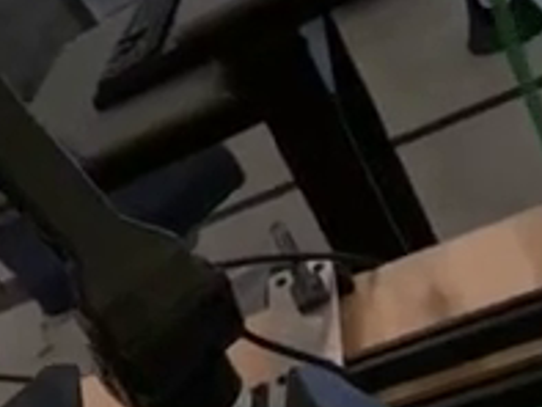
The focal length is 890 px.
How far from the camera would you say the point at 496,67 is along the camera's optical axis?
109.16 inches

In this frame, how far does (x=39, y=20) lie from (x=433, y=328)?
4.799 feet

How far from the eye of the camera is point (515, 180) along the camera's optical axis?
2268 mm

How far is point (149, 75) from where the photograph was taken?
3.419ft

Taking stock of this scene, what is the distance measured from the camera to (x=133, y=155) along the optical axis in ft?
3.183

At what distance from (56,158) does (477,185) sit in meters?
1.919

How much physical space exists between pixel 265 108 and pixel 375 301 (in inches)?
15.00

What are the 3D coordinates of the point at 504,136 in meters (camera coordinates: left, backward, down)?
(-0.581, -2.447, -0.168)

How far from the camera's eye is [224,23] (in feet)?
3.053

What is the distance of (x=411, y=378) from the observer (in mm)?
550

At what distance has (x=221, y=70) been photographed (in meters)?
0.996

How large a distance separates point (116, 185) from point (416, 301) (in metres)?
0.458

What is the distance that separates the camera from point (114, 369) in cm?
49.2

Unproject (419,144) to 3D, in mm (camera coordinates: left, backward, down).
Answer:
(-397, -2615, -161)

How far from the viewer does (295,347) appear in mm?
598

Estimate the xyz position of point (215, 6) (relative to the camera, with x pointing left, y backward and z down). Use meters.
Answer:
(0.060, -0.946, -0.203)
